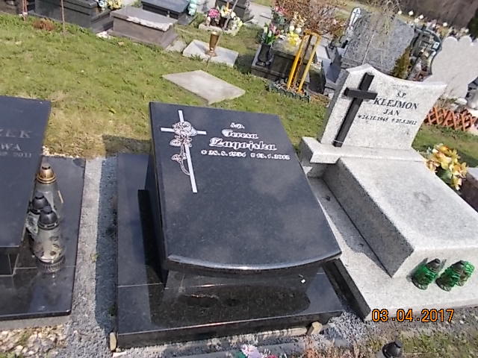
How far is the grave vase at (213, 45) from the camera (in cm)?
457.5
